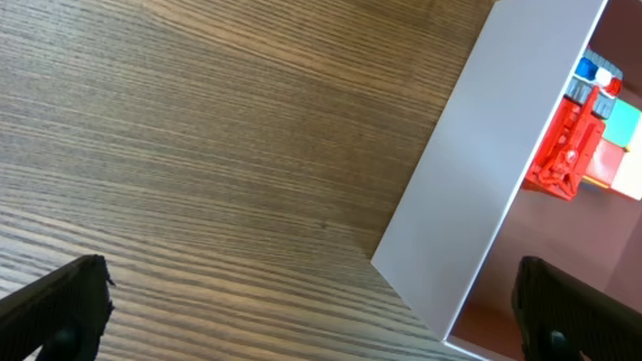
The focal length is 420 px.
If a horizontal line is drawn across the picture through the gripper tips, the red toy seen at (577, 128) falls above it.
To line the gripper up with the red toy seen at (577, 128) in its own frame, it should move 13.5 centimeters right and 2.2 centimeters down.
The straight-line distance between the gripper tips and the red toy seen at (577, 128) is 18.4 centimeters.
